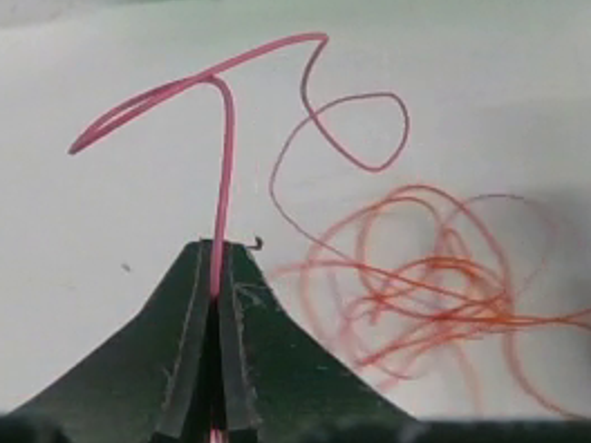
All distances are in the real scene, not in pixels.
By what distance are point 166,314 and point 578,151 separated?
1.643ft

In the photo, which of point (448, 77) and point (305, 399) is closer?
point (305, 399)

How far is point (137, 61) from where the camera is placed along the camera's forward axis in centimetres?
55.8

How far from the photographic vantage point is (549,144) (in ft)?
1.855

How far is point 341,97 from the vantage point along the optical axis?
0.563 metres

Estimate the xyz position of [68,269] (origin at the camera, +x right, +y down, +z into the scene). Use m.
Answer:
(-0.136, 0.029, 0.509)

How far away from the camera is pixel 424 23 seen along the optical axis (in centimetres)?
58.7

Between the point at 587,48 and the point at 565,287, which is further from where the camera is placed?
the point at 587,48

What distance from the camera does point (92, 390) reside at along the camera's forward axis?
0.083m

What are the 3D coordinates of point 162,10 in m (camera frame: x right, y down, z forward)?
(-0.091, -0.140, 0.571)

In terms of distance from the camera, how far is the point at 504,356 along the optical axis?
0.518 metres

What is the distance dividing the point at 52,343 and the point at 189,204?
0.114 meters

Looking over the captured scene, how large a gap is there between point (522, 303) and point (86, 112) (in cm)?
28.8

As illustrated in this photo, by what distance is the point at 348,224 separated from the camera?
535 mm

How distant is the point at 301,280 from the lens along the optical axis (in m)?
0.521

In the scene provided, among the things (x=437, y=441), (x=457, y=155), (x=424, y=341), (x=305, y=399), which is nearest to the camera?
(x=437, y=441)

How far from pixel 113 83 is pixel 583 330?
0.320 metres
